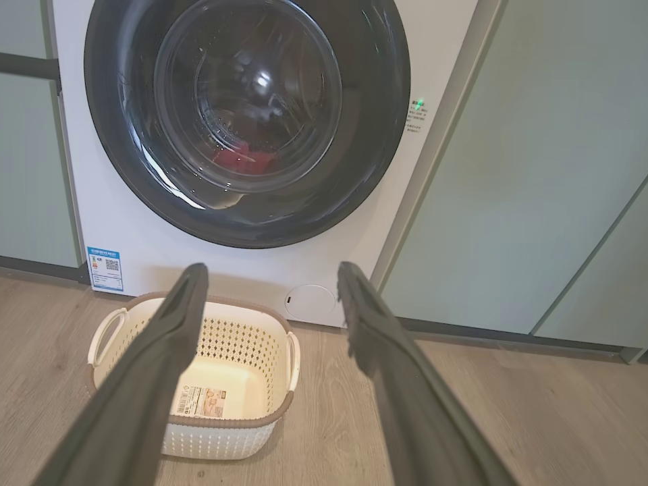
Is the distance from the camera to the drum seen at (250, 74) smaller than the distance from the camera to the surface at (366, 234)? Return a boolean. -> true
